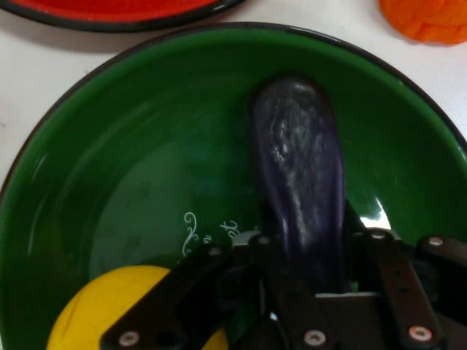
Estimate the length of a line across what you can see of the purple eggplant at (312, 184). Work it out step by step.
True size ≈ 3.3 cm
Edges: (261, 191), (344, 180)
Apparent size = √((344 - 261)² + (191 - 180)²) = 84 px
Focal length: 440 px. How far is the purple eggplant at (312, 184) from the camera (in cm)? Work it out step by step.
Depth = focal length · true size / apparent size = 440 · 3.3 / 84 = 17.3 cm
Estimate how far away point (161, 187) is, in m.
0.221
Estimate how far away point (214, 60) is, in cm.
20.2
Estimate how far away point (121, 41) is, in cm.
22.2
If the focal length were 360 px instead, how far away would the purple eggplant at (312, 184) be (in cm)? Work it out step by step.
Depth = focal length · true size / apparent size = 360 · 3.3 / 84 = 14.1 cm
